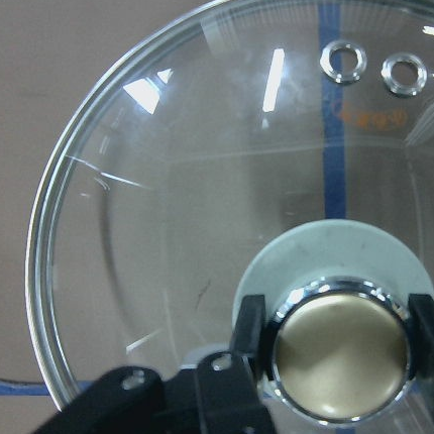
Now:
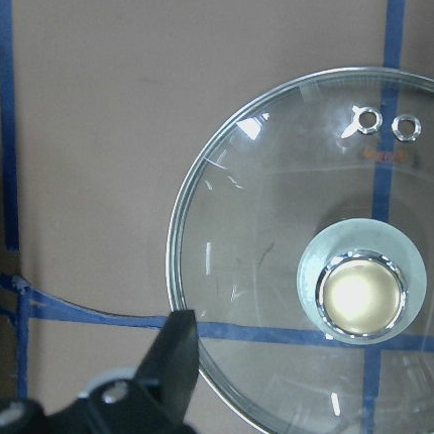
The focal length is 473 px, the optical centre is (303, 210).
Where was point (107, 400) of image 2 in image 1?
on the gripper
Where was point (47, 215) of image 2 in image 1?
out of view
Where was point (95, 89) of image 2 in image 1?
out of view
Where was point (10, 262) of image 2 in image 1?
out of view
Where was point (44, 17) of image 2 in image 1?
out of view
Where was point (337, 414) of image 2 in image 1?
out of view
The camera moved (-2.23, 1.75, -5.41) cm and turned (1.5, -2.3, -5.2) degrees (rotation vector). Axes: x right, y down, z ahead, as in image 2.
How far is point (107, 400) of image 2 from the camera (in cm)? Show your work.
Match in image 1: it moves with the camera, so can't triangulate
Depth by eye: about 9.6 cm
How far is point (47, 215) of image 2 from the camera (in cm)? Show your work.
Match in image 1: out of view, so can't triangulate
Depth by eye: about 30.3 cm
